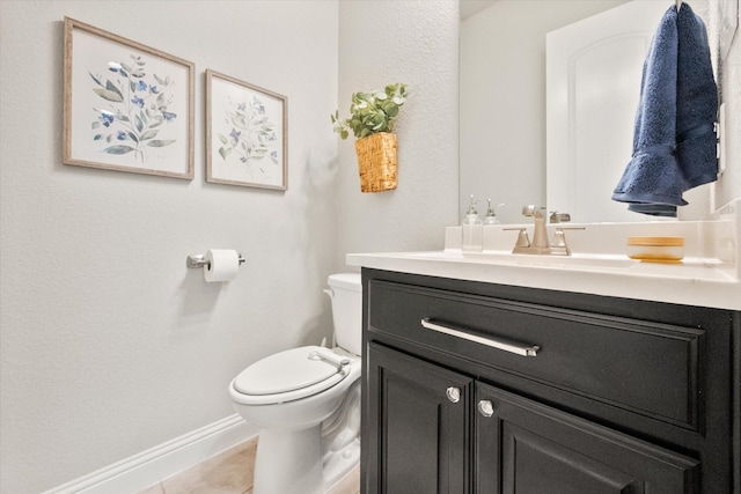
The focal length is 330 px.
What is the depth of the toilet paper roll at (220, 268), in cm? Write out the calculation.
Endpoints: (204, 267), (239, 266)
Real span ≈ 15.0 cm
Span in the image = √((239 − 204)² + (267 − 266)²) = 35 px
Distance from the camera = focal length × real span / span in the image = 330 × 15.0 / 35 = 141.4 cm
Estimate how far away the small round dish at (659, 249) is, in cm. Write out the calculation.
Endpoints: (627, 249), (684, 249)
Real span ≈ 12.3 cm
Span in the image = 684 − 627 = 57 px
Distance from the camera = focal length × real span / span in the image = 330 × 12.3 / 57 = 71.2 cm
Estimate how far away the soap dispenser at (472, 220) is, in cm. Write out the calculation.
Endpoints: (472, 195), (472, 252)
Real span ≈ 20.4 cm
Span in the image = 252 − 195 = 57 px
Distance from the camera = focal length × real span / span in the image = 330 × 20.4 / 57 = 118.1 cm
